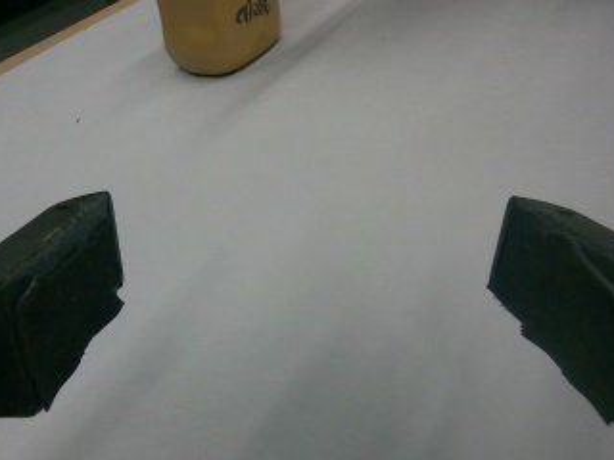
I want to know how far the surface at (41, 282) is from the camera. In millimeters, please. 66 millimeters.
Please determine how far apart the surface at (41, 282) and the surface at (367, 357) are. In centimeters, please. 10.0 centimeters.
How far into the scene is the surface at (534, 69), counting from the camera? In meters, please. 0.236 meters.
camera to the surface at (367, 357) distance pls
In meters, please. 0.136 meters.
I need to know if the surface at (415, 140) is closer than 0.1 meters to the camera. No.
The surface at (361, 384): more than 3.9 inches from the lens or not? Yes.
